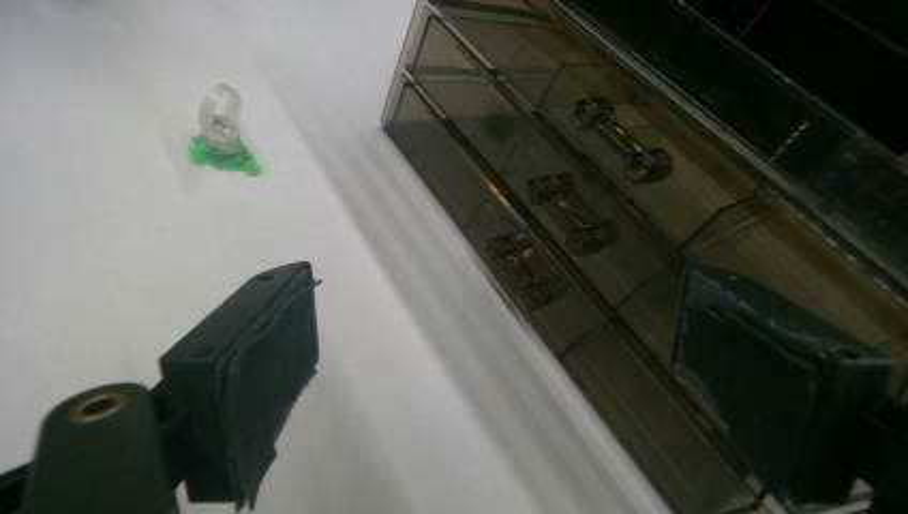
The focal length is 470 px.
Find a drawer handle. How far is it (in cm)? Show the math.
Position in the image: (647, 168)
Edges: (580, 98), (660, 178)
Apparent size = sqrt((660 - 580)^2 + (178 - 98)^2) = 113 px
Actual size ≈ 3.5 cm
Distance = focal length * actual size / apparent size = 470 * 3.5 / 113 = 14.6 cm
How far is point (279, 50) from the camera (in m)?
0.26
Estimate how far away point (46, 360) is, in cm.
12.6
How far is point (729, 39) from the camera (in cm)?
22.7
